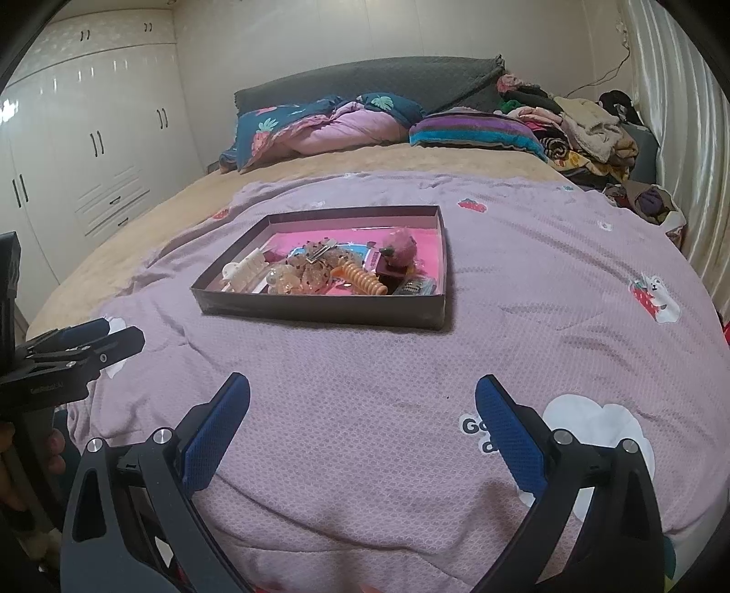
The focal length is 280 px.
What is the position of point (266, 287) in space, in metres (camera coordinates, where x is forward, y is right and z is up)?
(0.330, -0.118, 0.015)

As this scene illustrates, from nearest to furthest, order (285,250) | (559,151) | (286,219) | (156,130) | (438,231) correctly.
(438,231), (285,250), (286,219), (559,151), (156,130)

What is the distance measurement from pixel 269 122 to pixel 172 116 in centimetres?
180.2

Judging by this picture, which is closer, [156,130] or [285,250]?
[285,250]

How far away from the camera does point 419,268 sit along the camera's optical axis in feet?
1.114

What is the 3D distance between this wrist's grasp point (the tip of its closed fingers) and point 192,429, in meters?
0.082

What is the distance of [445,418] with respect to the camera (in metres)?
0.187

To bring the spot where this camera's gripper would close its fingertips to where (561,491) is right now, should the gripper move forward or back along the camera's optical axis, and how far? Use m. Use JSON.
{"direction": "back", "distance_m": 0.087}

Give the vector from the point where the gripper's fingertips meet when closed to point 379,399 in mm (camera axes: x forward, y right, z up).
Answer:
(80, 12, -41)

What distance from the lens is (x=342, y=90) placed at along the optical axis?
1.679 meters

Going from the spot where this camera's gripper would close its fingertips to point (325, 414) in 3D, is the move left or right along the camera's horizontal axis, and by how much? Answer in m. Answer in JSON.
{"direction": "left", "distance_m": 0.030}

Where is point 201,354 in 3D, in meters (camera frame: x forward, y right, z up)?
(0.266, -0.176, -0.060)

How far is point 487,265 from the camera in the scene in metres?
0.322

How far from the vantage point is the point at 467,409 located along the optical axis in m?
0.188

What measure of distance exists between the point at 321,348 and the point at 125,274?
2.050ft

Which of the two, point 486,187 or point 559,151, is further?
point 559,151

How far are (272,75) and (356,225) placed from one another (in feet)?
7.821

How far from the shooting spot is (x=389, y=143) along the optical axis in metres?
1.273

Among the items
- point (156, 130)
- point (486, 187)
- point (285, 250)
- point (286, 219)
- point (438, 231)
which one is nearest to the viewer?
point (438, 231)

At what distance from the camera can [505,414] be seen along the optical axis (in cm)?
8.3

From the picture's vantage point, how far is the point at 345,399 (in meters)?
0.212

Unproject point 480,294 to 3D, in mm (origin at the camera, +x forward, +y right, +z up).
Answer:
(284, 127, 5)

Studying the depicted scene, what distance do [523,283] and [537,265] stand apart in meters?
0.054

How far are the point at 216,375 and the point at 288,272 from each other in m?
0.136

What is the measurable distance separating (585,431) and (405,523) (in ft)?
0.488

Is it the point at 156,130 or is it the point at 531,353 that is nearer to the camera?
the point at 531,353

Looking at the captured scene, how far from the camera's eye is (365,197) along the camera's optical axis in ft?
1.841
